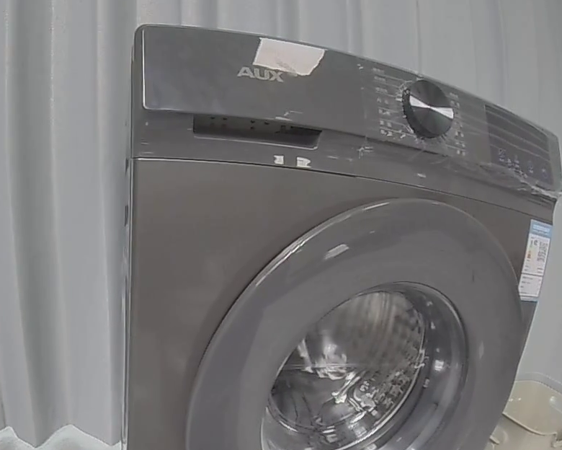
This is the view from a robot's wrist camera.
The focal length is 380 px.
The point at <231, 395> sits 343 millimetres from the camera.
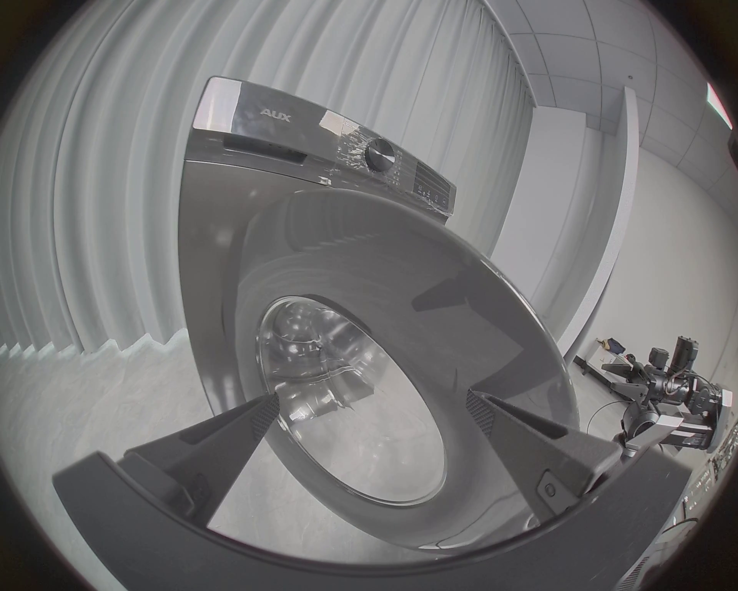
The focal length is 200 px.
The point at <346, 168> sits 297 millimetres from the camera.
